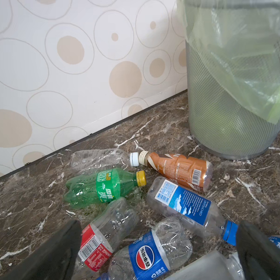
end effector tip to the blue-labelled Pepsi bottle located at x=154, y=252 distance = 6.5 inches
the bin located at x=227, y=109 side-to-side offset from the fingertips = 5.2 inches to the right
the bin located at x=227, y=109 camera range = 11.4 inches
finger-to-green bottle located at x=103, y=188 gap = 9.3 inches
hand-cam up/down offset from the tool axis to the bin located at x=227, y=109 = 0.2 inches up
